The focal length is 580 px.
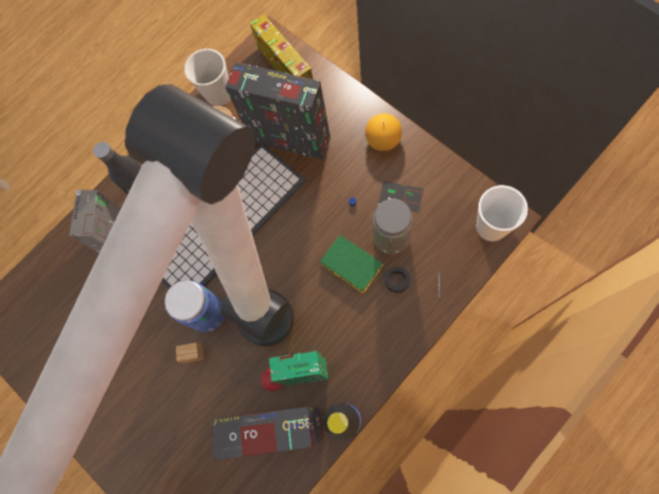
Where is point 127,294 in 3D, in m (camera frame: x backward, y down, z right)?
(-0.555, 0.046, -0.193)

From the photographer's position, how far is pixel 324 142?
3.995 ft

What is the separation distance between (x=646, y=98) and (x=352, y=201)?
2.036ft

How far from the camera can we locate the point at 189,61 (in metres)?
1.220

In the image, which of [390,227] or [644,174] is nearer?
[390,227]

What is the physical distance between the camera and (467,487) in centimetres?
80.5

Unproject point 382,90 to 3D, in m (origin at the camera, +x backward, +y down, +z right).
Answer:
(-1.992, -0.538, 0.182)

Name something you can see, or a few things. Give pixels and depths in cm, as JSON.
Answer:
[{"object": "box", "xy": [280, 109], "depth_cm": 107.7}, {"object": "sponge", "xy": [351, 263], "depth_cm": 115.3}, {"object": "jar", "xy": [392, 226], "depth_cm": 104.6}, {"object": "card", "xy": [402, 193], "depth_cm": 121.1}]

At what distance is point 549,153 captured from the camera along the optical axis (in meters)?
1.567

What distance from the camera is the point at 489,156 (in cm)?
182.1

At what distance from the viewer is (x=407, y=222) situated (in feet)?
3.432

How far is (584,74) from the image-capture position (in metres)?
1.234

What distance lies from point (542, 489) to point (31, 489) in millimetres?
1643

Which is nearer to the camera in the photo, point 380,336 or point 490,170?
point 380,336

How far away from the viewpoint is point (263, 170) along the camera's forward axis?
1236 mm

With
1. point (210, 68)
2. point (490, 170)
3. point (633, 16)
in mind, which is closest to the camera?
point (633, 16)

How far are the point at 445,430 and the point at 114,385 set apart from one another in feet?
2.730

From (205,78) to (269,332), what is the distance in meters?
0.606
